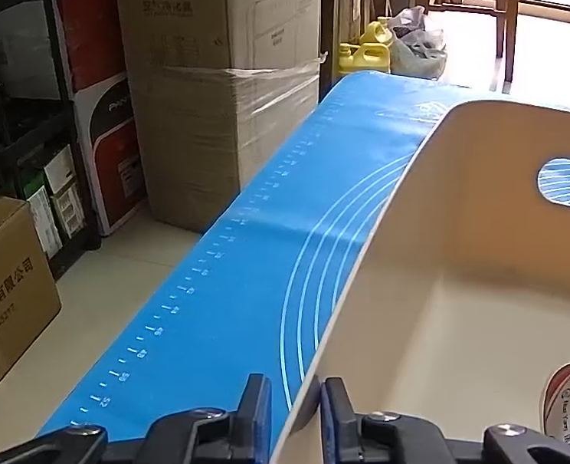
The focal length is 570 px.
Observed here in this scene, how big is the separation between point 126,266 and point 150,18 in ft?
1.560

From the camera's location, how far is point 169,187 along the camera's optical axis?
45.51 inches

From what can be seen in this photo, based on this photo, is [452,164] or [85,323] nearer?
[452,164]

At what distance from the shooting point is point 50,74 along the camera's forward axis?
96.8cm

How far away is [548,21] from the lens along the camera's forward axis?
8.537 ft

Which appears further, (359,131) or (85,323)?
(85,323)

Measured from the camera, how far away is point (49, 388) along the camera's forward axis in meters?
0.852

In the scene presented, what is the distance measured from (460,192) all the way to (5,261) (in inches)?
29.88

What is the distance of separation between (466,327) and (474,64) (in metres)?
1.846

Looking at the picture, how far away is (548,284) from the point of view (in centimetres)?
34.0

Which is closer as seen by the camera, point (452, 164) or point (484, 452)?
point (484, 452)

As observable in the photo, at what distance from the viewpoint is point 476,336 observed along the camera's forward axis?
31.5 centimetres

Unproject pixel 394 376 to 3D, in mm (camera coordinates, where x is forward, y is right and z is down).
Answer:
(267, 53, 70)

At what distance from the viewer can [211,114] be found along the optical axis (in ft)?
3.309

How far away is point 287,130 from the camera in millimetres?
1150

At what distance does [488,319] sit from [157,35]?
0.829 meters

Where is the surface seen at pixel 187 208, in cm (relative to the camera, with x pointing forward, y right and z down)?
(116.5, -20.0, -4.9)

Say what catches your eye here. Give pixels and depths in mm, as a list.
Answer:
- blue mat (221, 273): 374 mm
